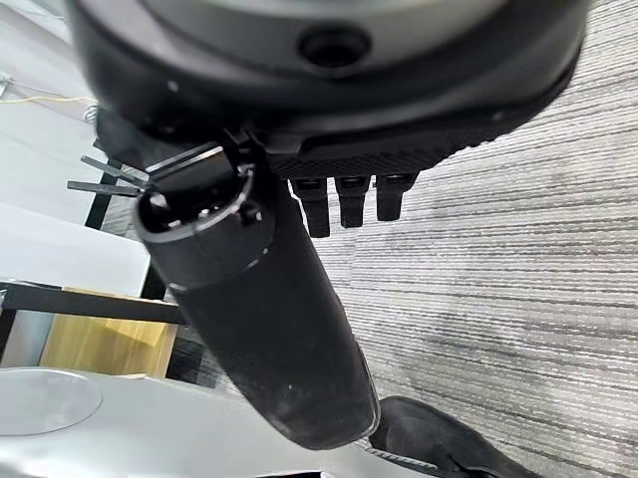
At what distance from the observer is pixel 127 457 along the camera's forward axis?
0.455 feet

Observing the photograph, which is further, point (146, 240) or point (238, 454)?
point (238, 454)

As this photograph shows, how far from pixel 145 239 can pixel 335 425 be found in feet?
0.262

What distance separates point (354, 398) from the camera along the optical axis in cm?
9.7

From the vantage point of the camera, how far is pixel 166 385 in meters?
0.204

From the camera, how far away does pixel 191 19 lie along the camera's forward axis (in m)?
0.043

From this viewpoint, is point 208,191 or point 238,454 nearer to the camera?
point 208,191

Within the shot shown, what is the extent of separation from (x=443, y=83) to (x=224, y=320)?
0.065m

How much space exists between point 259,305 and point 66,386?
0.630 ft

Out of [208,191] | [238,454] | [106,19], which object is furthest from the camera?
[238,454]

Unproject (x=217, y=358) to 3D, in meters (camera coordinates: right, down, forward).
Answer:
(-0.026, 0.028, 0.078)

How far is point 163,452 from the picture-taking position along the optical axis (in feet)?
0.481

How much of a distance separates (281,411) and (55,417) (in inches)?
5.73

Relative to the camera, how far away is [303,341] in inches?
3.13

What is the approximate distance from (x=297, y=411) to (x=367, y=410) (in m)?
0.027

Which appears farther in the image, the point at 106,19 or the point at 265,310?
the point at 265,310

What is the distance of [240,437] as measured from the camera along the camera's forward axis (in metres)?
0.164

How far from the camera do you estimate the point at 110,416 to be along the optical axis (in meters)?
0.163

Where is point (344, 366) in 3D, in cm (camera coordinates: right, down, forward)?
(0.8, 3.5, 9.0)

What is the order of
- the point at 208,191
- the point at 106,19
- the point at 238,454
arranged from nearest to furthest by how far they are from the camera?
the point at 106,19 → the point at 208,191 → the point at 238,454

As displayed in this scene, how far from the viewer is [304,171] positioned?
0.071 metres

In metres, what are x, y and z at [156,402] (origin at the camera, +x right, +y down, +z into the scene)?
(-0.097, 0.093, 0.182)
